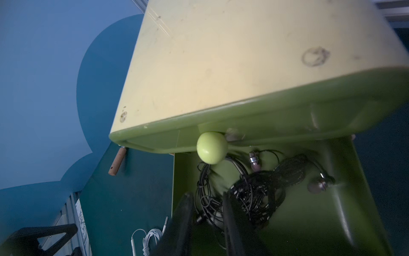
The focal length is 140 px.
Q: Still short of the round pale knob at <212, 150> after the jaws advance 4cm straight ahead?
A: no
